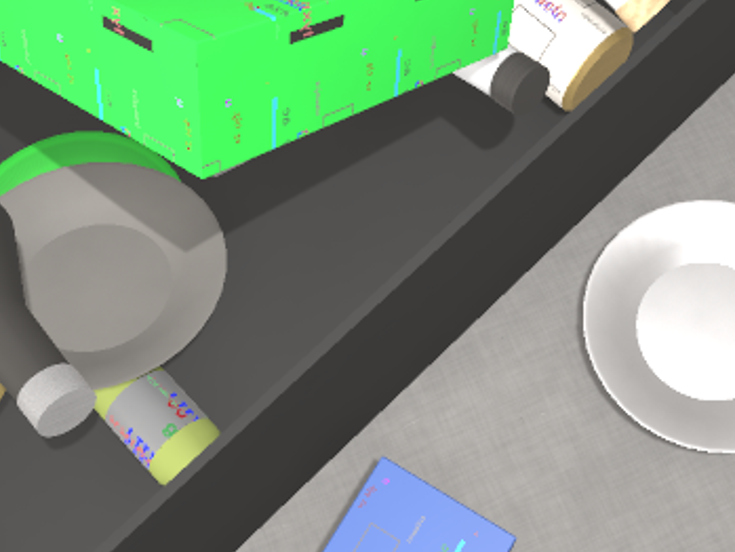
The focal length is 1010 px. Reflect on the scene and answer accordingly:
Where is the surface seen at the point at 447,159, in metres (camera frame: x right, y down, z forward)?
(0.054, -0.079, 0.678)

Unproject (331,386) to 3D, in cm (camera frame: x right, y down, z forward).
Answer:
(-1.8, 5.6, 50.9)

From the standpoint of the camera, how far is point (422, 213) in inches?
26.21

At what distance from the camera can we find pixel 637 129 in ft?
1.948

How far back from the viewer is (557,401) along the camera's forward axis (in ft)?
2.023

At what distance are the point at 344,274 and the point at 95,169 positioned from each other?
6.86 inches

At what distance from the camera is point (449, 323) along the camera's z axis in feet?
1.949

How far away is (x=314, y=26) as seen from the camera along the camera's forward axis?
0.403 meters

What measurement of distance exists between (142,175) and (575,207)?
0.279 meters

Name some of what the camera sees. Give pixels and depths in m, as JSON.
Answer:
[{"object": "bottle", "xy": [156, 422], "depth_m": 0.588}, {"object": "plate", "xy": [717, 325], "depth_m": 0.619}]

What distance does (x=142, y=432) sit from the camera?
58.8 centimetres

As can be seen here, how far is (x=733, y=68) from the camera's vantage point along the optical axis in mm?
670

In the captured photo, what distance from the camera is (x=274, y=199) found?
0.680m
